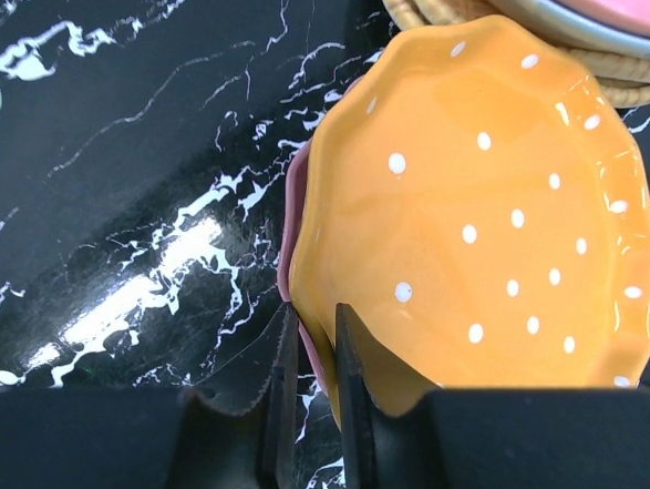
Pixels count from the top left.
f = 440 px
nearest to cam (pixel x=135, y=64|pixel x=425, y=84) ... Pixel x=425, y=84.
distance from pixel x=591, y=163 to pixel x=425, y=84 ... 106 mm.
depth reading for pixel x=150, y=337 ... 225 mm.
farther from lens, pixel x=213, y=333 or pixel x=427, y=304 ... Pixel x=213, y=333.
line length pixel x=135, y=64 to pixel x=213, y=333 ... 151 mm.
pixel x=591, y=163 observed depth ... 220 mm.
